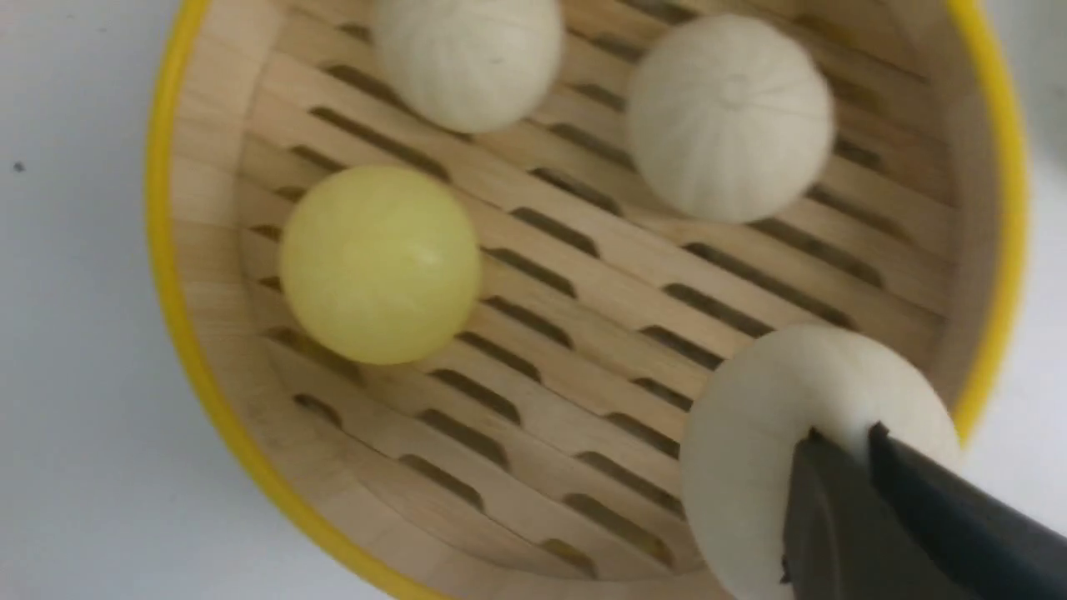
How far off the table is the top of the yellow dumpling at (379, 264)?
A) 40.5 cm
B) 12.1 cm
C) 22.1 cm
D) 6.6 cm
D
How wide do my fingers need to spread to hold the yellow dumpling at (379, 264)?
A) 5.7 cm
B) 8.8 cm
A
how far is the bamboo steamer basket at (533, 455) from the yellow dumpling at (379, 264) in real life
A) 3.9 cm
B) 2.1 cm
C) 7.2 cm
C
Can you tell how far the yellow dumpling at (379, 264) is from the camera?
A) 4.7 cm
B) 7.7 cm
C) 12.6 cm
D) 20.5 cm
D
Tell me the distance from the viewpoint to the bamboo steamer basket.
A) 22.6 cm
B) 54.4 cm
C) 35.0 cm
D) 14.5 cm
A
